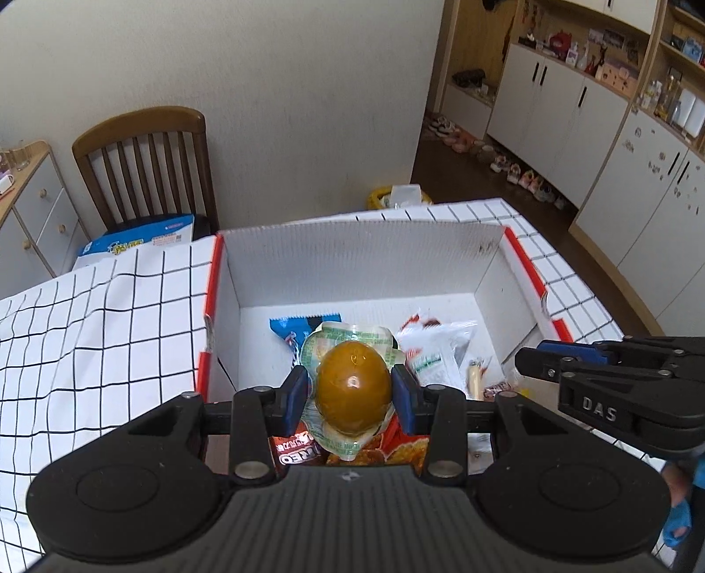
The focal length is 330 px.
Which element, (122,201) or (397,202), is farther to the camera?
(397,202)

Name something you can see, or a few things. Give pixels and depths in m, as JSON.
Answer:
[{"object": "packaged braised egg", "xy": [354, 386], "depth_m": 0.122}]

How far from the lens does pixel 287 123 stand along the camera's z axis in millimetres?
931

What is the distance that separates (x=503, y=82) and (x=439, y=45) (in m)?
0.79

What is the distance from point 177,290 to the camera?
347 mm

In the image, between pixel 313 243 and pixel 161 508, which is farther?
pixel 313 243

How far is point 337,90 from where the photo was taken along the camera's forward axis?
0.90 metres

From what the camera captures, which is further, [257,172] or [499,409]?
[257,172]

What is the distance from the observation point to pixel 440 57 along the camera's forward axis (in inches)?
87.48

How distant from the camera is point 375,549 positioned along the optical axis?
0.131 feet

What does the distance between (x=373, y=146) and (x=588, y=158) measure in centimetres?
137.4

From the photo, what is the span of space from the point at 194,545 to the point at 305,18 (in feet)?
3.40

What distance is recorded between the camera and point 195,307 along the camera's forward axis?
0.34 metres

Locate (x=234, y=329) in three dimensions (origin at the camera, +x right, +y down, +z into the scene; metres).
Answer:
(-0.106, 0.033, 0.294)

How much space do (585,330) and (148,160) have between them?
1.11 metres

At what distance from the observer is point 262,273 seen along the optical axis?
302 mm

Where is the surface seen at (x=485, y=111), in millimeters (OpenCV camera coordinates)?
(1047, -1394, 2083)

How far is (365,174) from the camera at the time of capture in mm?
1201
